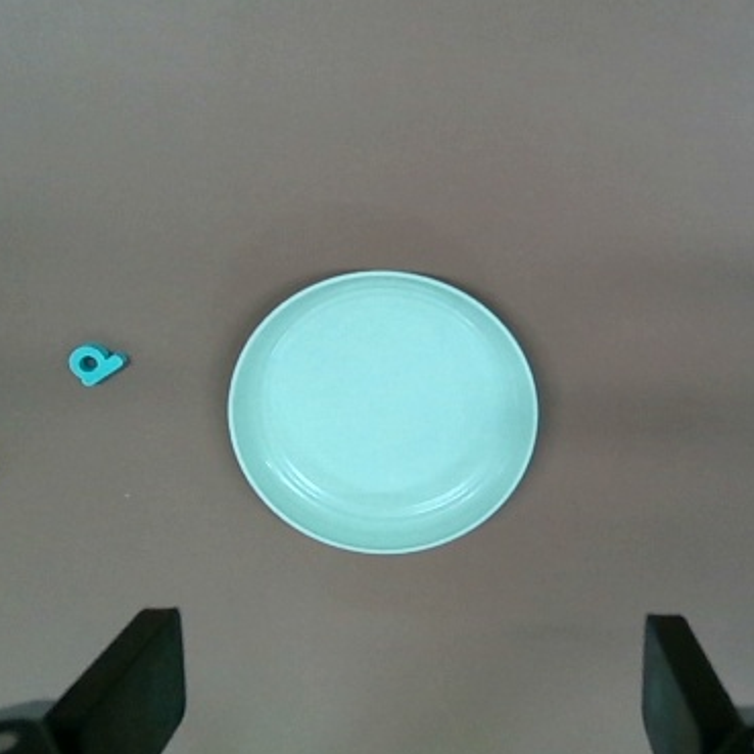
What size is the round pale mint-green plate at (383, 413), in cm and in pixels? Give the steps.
True size ~ 19.8 cm
Opposite edges: (229, 412), (538, 412)
Size in the image = 538 - 229 = 309 px
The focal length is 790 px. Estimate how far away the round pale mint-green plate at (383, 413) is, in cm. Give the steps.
Depth = focal length * true size / size in the image = 790 * 19.8 / 309 = 50.6 cm
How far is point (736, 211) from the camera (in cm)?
50.2
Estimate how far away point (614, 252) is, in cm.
50.7
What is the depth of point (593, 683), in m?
0.614
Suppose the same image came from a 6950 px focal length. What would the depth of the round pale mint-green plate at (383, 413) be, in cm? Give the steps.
Depth = focal length * true size / size in the image = 6950 * 19.8 / 309 = 445.3 cm
